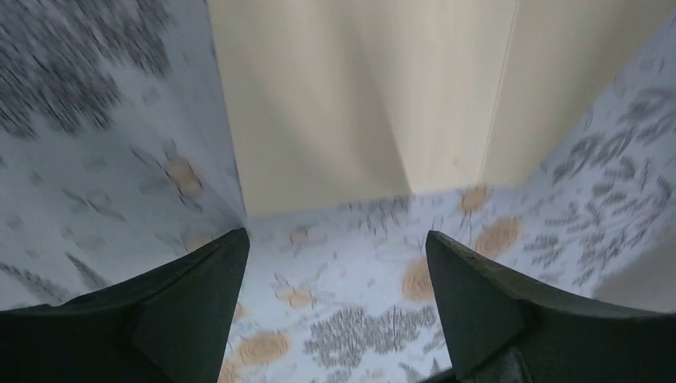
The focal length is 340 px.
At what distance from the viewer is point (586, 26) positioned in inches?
5.46

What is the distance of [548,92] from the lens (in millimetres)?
151

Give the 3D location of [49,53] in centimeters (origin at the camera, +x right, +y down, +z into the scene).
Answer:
(-8.6, -4.2, 10.1)

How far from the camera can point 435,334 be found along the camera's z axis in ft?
0.760

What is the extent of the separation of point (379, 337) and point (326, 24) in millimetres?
182

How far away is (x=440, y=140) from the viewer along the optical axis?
15.0 cm

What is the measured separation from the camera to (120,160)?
4.79 inches

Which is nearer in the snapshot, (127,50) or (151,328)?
(151,328)

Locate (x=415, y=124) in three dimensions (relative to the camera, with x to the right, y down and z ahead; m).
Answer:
(0.032, -0.029, 0.143)

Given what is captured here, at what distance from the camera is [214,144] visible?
0.127 m

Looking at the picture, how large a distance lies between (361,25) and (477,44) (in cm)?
4.8

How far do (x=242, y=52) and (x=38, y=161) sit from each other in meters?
0.079

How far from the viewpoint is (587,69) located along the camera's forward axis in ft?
0.492

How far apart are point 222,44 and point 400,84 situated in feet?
0.216

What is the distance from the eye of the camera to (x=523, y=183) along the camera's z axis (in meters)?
0.177

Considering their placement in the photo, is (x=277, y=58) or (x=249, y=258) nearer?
(x=277, y=58)
